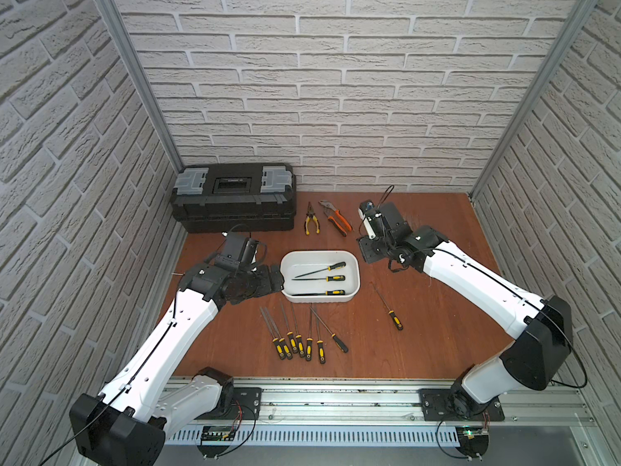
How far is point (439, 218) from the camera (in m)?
1.157
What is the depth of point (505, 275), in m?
1.054
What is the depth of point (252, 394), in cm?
76.5
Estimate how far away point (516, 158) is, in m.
1.023
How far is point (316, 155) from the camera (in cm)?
113.5
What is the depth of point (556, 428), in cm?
77.4
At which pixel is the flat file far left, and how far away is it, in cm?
(277, 343), 85.0 cm
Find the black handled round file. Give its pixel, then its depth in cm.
(343, 347), 83.9 cm
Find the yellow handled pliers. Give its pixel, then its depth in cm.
(310, 214), 114.4 cm
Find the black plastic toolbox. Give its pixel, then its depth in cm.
(261, 196), 97.9 cm
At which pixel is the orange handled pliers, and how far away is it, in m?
(335, 216), 1.145 m
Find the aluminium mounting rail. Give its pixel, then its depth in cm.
(285, 403), 76.8 cm
